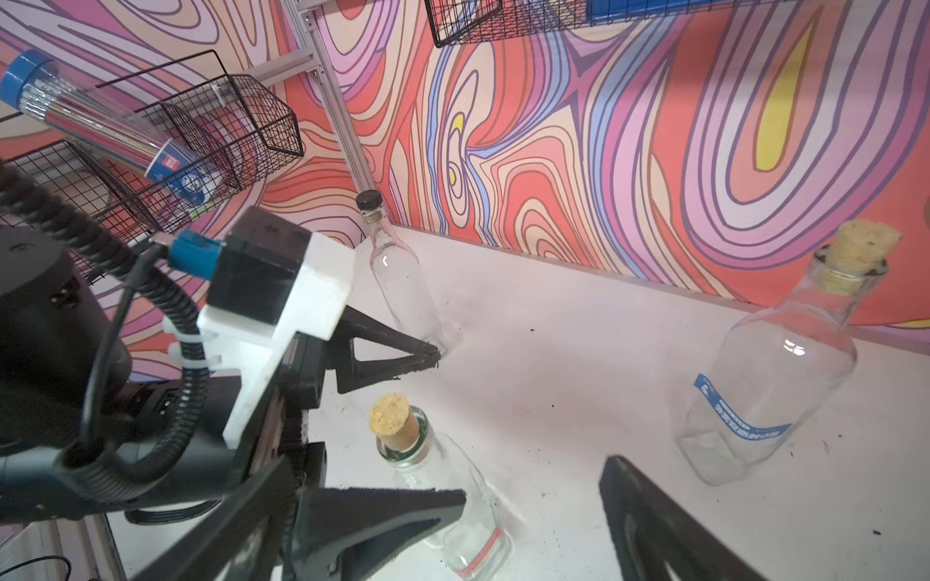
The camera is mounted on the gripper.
Q1. I'm about to grab the cork located at (392, 422). How wide is it? (Unit: cm) No need to be exact. Say it as you would aloud.
A1. Two centimetres

Q2. Which is the far one, the cork located at (392, 422) or the bottle located at (786, 358)?
A2. The bottle

